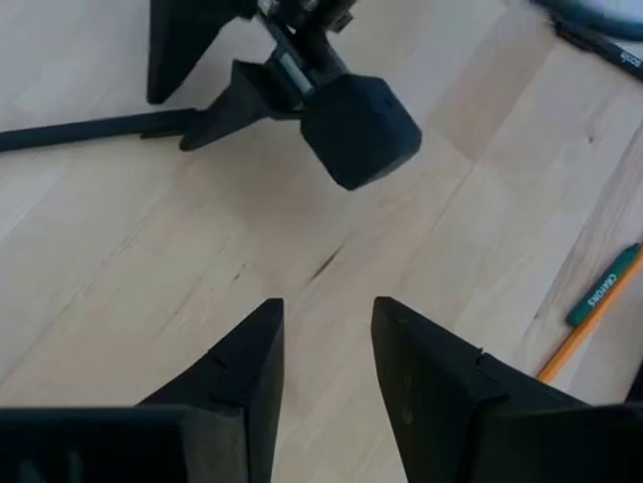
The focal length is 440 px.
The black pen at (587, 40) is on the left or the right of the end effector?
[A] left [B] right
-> [B] right
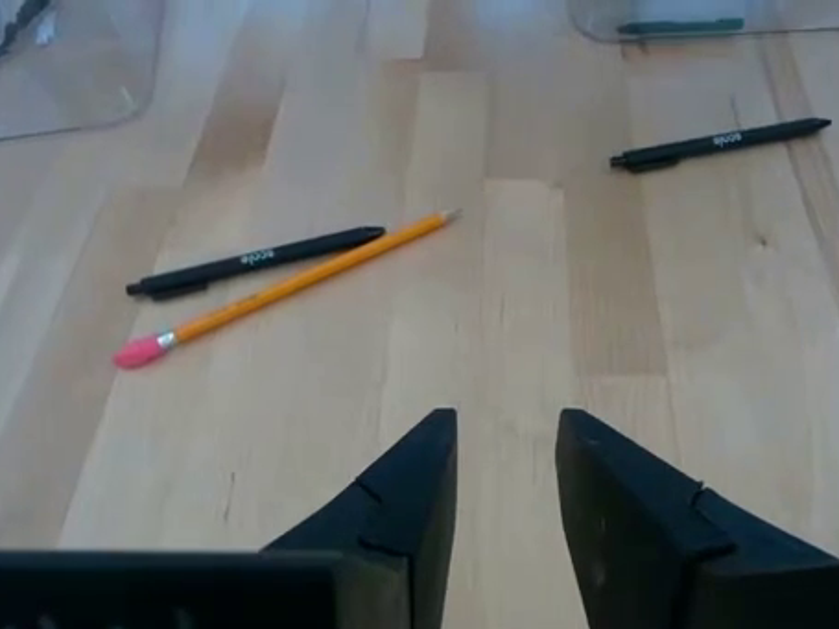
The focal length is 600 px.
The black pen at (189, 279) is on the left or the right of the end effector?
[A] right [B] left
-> [B] left
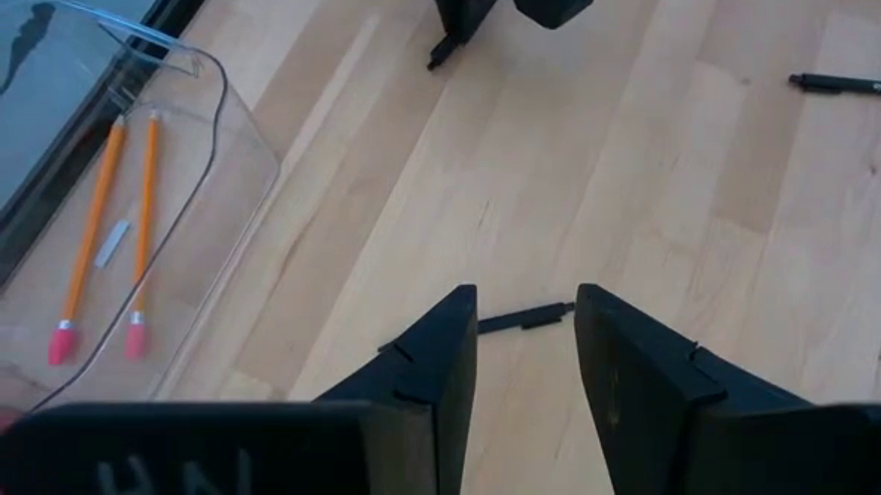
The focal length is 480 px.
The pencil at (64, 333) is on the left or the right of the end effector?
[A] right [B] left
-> [B] left
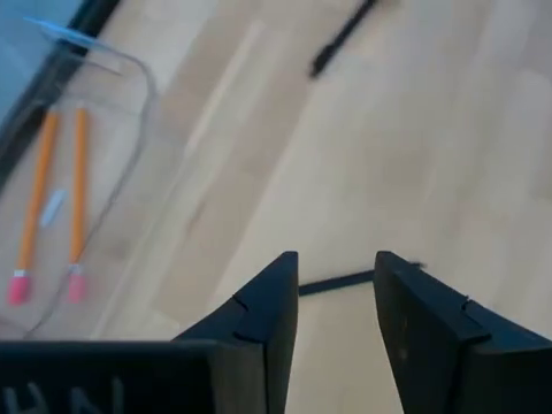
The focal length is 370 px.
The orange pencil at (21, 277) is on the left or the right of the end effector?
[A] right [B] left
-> [B] left
